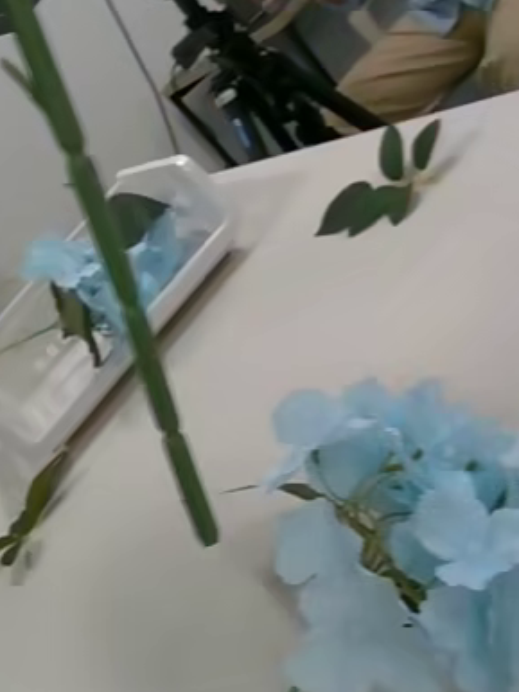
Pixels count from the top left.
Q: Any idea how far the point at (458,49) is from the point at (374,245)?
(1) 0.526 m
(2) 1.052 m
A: 2
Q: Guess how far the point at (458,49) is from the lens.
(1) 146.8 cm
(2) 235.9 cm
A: 1
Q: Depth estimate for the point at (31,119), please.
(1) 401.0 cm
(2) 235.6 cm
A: 2
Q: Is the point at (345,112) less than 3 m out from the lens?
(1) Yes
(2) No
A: 1
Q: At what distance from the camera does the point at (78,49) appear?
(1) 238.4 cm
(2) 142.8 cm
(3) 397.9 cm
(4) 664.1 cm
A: 1
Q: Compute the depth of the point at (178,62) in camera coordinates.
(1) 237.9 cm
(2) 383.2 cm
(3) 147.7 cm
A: 1
